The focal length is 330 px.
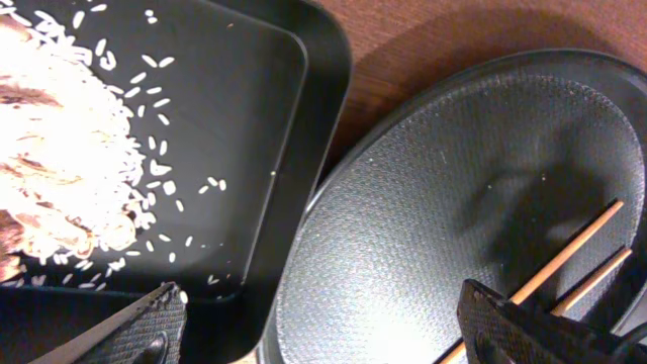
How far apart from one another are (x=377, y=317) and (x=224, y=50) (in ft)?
0.695

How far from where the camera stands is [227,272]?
0.201 meters

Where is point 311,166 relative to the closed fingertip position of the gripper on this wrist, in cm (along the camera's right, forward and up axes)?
(-0.5, 6.6, 4.2)

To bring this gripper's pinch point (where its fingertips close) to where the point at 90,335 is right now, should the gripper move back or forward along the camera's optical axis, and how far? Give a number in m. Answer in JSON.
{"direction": "back", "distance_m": 0.031}

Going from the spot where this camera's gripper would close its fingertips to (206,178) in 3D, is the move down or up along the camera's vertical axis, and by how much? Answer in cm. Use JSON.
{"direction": "up", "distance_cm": 3.6}

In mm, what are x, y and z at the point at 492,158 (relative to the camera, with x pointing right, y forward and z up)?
(115, 223, 17)

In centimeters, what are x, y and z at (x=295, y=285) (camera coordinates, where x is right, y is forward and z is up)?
(-1.9, 21.8, -6.8)

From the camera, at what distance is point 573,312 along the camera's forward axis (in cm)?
32.6

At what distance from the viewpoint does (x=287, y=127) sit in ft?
0.583

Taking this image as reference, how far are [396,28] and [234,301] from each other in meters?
0.186

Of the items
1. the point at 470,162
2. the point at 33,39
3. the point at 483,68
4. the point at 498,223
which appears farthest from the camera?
the point at 498,223

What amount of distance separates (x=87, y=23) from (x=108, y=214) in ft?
0.294

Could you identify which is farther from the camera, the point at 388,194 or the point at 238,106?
the point at 388,194

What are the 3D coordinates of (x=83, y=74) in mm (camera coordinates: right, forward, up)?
(-105, 142, 48)

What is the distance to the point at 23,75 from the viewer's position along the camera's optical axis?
0.133 m

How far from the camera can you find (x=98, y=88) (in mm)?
146

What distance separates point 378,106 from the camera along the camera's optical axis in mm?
190

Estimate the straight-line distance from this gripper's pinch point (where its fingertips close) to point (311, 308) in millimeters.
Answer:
146

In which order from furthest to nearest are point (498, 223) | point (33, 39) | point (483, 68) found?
point (498, 223), point (483, 68), point (33, 39)

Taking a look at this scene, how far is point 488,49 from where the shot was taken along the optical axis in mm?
196

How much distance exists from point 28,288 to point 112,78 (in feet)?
0.398

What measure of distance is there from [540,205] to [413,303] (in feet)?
0.409

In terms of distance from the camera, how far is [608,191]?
0.268m

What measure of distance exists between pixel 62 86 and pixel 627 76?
33.5 centimetres

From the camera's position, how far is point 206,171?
17.4 cm

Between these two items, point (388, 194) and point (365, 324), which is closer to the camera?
point (388, 194)

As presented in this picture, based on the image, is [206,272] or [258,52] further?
[206,272]
